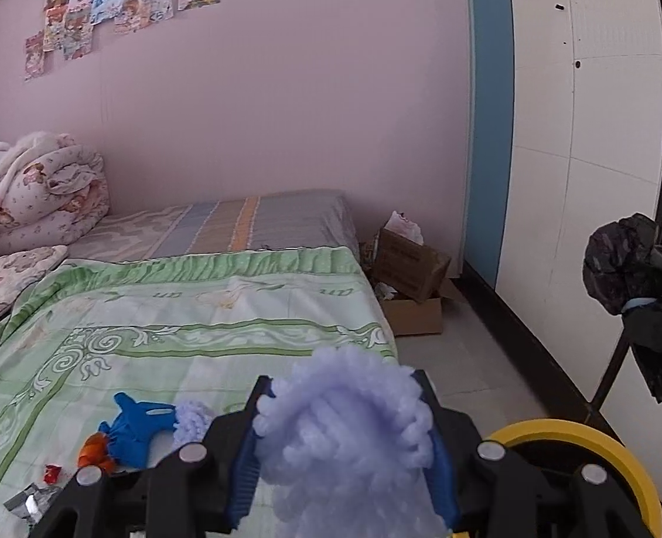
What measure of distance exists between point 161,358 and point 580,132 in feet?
3.81

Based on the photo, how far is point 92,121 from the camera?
144.0cm

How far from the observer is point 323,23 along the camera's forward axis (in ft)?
4.45

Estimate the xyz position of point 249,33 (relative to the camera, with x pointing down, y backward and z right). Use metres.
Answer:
(-1.079, -1.356, -0.375)

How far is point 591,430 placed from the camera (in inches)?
13.49

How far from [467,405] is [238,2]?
1931mm

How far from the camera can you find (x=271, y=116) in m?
1.53

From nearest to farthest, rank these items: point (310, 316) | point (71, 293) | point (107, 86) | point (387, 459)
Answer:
point (387, 459) → point (310, 316) → point (71, 293) → point (107, 86)

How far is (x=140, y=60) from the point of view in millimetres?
1351

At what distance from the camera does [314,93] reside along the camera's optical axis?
4.900 ft

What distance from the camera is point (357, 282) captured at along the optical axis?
761 mm

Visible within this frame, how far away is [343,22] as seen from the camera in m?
1.36

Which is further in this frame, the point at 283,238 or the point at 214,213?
the point at 214,213

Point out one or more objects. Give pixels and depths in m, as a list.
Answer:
- yellow-rimmed bin [627,467]: 0.275 m

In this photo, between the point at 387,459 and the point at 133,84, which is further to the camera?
the point at 133,84

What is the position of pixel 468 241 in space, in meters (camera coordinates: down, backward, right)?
(-0.145, -1.730, 0.696)

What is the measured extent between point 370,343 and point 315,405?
0.48m

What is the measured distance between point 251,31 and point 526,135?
124.1 cm
